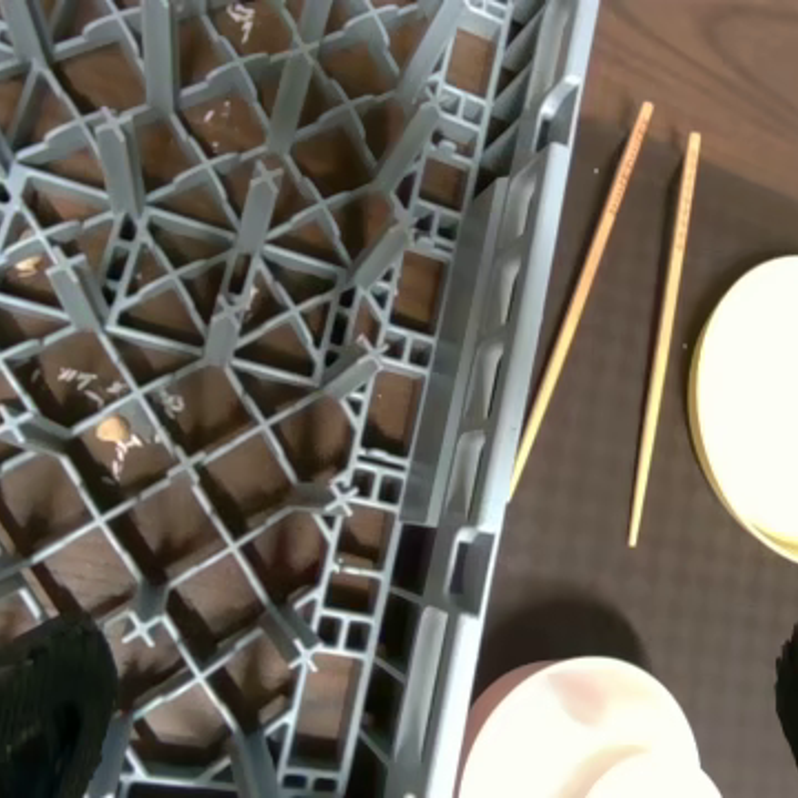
Q1. Check: the thin wooden chopstick @ (692, 145) lies to the left of the end effector? True or false?
A1. False

Q2. How much does the wrist need to advance for the fingertips to be even with the thin wooden chopstick @ (692, 145)?
A2. Approx. 37.2 centimetres.

Q3. Check the wrist cam and decide if the hand goes up or down to aim at the thin wooden chopstick @ (692, 145).
A3. The gripper should go up.

